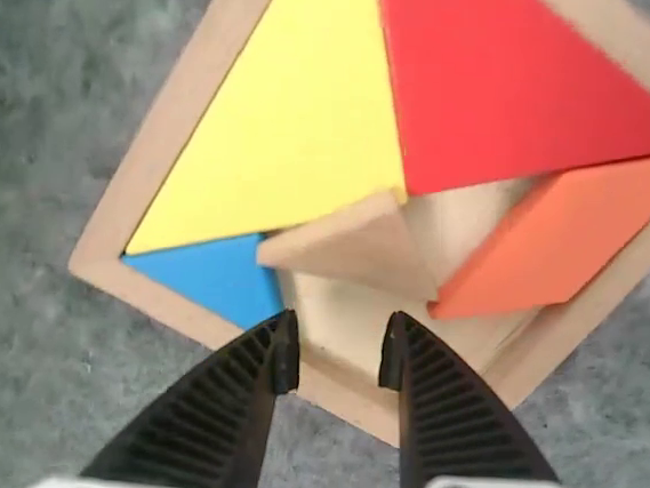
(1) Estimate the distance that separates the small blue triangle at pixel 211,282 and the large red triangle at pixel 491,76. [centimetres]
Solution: I'd say 8 centimetres.
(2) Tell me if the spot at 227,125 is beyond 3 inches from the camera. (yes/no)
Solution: Yes.
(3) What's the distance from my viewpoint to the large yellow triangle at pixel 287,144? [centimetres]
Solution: Depth: 12 centimetres.
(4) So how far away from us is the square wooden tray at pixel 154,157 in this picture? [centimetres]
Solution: About 12 centimetres.
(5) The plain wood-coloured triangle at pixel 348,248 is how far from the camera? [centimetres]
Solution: Close to 12 centimetres.
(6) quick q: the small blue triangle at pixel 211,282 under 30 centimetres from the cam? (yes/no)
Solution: Yes.
